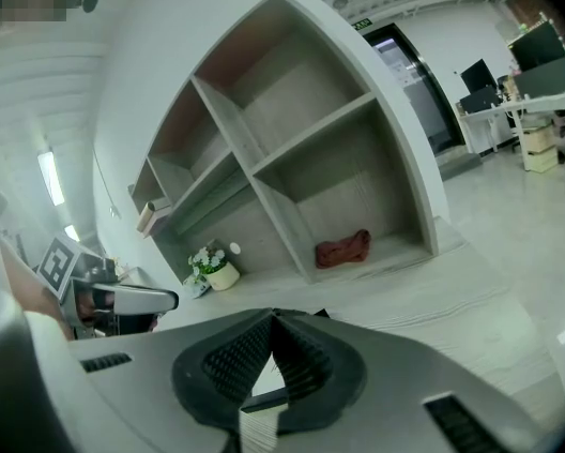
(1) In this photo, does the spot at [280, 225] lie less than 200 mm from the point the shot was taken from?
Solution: No.
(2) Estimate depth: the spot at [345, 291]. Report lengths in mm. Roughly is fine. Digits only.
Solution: 278
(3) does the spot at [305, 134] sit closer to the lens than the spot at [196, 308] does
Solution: Yes.
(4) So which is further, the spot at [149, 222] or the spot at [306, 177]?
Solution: spot at [149, 222]
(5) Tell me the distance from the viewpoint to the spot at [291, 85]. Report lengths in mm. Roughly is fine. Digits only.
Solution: 310
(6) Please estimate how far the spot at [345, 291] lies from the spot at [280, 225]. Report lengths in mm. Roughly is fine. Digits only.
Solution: 178
